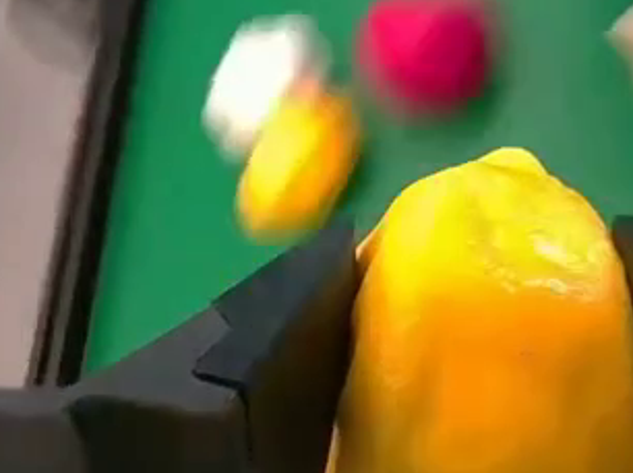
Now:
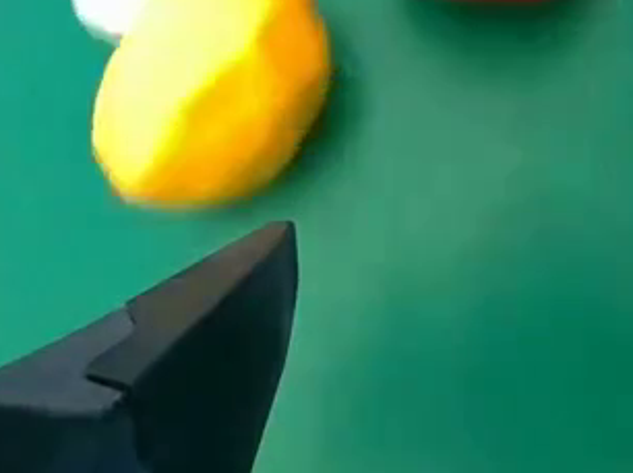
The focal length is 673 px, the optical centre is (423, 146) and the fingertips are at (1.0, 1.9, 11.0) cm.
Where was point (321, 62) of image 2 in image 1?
[353, 146]
